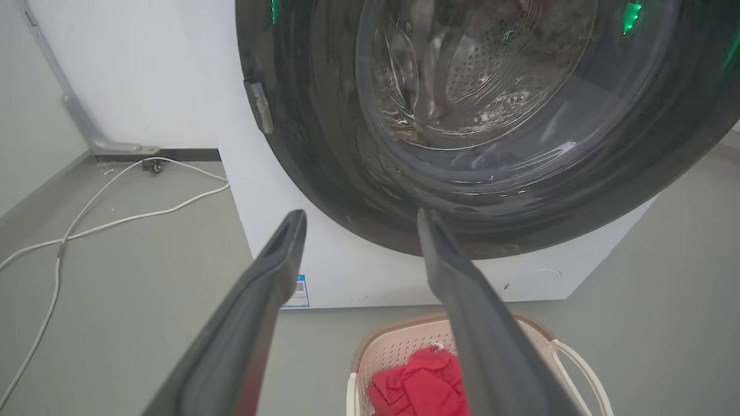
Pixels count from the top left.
laundry basket pixel: (399, 352)
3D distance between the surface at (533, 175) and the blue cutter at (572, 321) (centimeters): not in frame
